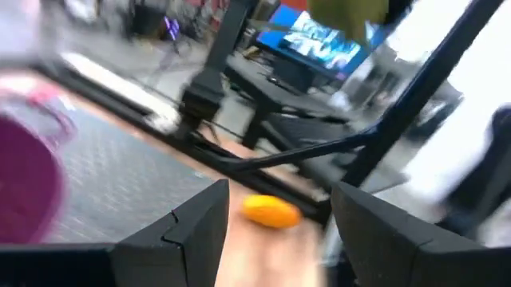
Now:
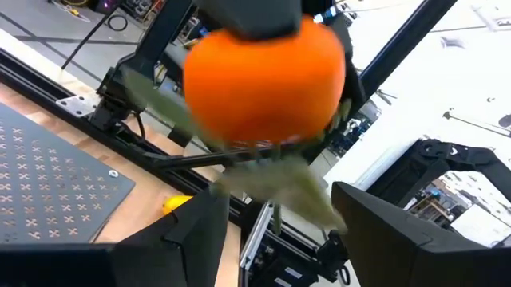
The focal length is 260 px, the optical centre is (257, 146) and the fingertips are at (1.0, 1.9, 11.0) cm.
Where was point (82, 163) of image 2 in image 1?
[170, 169]
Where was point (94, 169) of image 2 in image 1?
[180, 172]
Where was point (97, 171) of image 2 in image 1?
[183, 173]
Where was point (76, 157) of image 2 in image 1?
[164, 164]
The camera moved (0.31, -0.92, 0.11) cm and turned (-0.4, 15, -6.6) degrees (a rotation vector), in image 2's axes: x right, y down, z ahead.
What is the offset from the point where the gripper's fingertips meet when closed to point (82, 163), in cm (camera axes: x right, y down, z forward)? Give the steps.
Same point in image 1: (170, 169)
Lens distortion: small
Without the rotation = (170, 169) rotated by (0.4, -15, 6.6) degrees = (83, 154)
Shift in y = 154 - 163 = -9 px, too small to triangulate
Depth by eye ~ 25.1 cm
Right of the camera ~ -17.2 cm
Down from the camera ~ 1.7 cm
From the fingertips = (right, down, depth) - fingertips = (-17.2, 1.7, 25.1) - (1.0, 1.9, 11.0) = (-18.2, -0.2, 14.1) cm
If I closed now, would that point be between the fingertips? no
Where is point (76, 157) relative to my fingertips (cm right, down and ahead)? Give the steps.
Same point in image 1: (164, 164)
Lens distortion: small
Without the rotation = (164, 164) rotated by (0.4, -15, 6.6) degrees = (76, 148)
Shift in y = 148 - 157 = -9 px, too small to triangulate
Depth by eye ~ 25.2 cm
Right of the camera ~ -17.9 cm
Down from the camera ~ 1.1 cm
From the fingertips = (right, down, depth) - fingertips = (-17.9, 1.1, 25.2) - (1.0, 1.9, 11.0) = (-18.9, -0.8, 14.2) cm
If I closed now, would that point be between the fingertips? no
